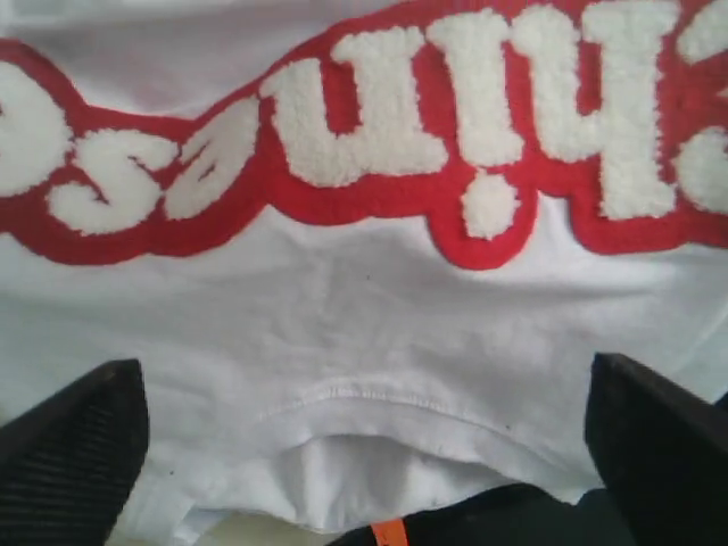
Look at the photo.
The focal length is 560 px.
I need the gripper to get closer to the orange tag @ 393,529. In the image, should it go down or up?
Answer:
down
Is my hand over to the right of the orange tag @ 393,529?
Answer:
no
To get the orange tag @ 393,529 to the white cloth @ 345,380, which way does it have to go in the frame: down or up?
Answer:
up
